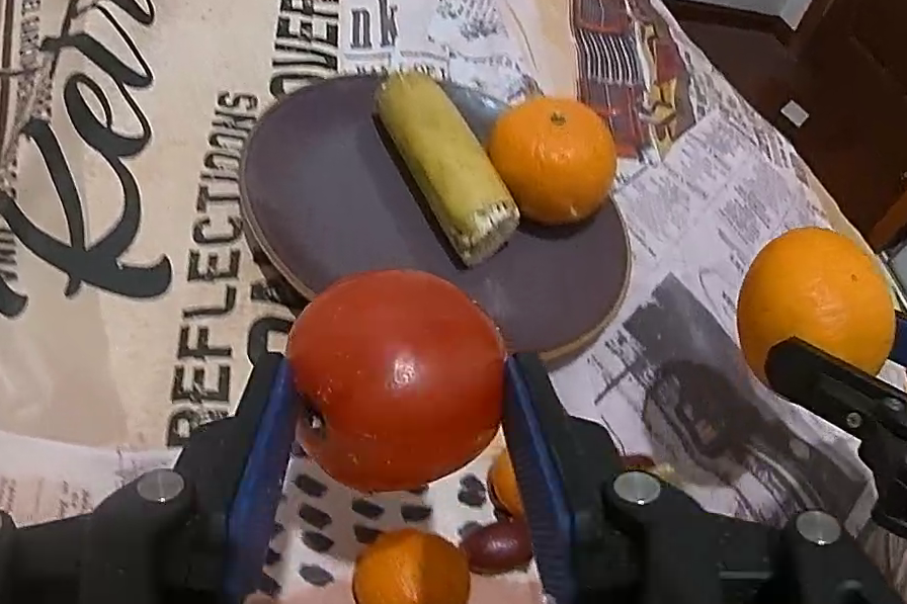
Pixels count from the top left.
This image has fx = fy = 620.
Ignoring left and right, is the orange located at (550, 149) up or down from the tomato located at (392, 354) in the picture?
Up

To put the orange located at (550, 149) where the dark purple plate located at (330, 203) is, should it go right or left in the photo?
Left

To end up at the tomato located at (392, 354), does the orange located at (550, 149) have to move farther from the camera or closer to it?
Closer

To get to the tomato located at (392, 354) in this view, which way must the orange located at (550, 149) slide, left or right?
Left

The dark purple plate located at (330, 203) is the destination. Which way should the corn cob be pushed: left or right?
Left

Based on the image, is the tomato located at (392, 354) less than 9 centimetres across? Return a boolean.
True

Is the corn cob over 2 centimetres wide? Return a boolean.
True

